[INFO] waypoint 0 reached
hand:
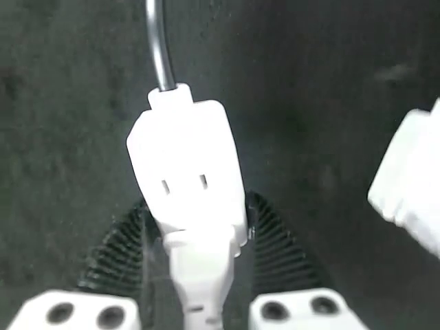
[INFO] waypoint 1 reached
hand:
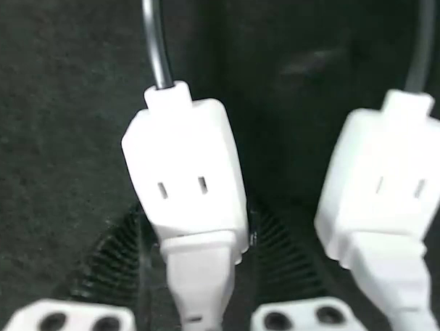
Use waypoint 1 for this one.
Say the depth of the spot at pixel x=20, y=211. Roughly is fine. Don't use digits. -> Thirteen centimetres
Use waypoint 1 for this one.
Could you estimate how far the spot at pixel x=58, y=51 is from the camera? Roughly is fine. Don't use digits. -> Ten centimetres
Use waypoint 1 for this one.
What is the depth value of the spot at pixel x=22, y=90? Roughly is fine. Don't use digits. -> Eleven centimetres
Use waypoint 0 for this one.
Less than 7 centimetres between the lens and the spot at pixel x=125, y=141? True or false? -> False
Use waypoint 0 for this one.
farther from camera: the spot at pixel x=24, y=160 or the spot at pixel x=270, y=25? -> The spot at pixel x=24, y=160
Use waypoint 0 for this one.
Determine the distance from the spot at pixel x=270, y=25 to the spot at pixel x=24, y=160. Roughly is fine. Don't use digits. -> Fourteen centimetres
